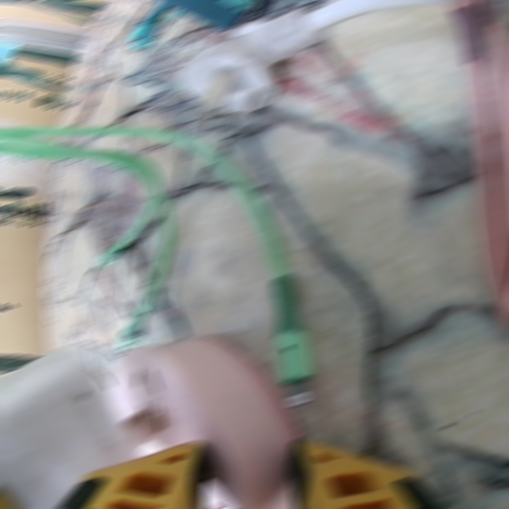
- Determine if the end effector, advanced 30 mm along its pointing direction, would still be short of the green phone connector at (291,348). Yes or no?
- No
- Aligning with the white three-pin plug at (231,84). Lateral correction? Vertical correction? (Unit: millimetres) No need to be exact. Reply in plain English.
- Move 9 mm to the left and 90 mm up to align with the white three-pin plug at (231,84).
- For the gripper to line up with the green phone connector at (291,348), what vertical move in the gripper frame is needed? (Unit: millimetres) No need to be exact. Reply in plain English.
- Shift 18 mm up to line up.
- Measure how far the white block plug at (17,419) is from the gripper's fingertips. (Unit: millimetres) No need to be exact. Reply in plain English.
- Looks like 73 mm.
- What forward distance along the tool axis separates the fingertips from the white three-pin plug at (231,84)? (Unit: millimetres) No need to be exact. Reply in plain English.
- Close to 50 mm.
